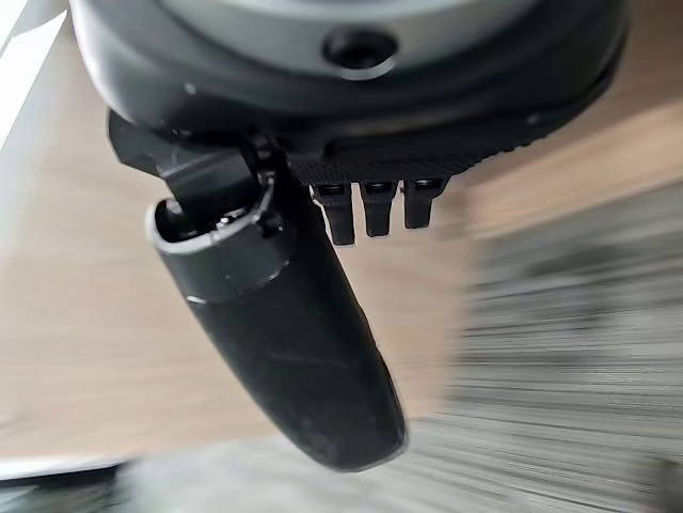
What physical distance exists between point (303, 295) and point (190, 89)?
3.8 cm

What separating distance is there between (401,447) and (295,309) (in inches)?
2.46

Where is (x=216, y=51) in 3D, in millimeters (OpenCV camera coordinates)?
(-16, -27, 41)

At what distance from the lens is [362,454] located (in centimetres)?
9.1

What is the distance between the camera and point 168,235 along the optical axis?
6.1 cm

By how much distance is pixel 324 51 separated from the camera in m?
0.04

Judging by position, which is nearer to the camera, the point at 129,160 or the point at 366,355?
the point at 129,160

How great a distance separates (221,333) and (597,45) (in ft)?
0.27

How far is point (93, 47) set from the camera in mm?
44

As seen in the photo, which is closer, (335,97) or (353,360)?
(335,97)

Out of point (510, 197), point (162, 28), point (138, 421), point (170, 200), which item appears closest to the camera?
point (162, 28)

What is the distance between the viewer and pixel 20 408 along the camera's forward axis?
30.1 centimetres

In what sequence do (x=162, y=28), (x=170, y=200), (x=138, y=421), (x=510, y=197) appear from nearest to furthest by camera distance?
(x=162, y=28), (x=170, y=200), (x=138, y=421), (x=510, y=197)

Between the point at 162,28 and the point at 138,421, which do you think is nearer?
the point at 162,28

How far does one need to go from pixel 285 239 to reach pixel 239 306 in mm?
15

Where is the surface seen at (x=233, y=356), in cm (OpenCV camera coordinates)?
(-2.3, 1.9, 6.8)

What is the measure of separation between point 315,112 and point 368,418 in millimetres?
73

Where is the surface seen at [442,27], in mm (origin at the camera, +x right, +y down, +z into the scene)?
(13, -31, 42)

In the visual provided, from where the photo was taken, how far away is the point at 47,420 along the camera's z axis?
313 mm

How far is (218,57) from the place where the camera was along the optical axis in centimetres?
4.2

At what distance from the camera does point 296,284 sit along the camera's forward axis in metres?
0.06

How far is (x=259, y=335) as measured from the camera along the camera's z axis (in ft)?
0.21
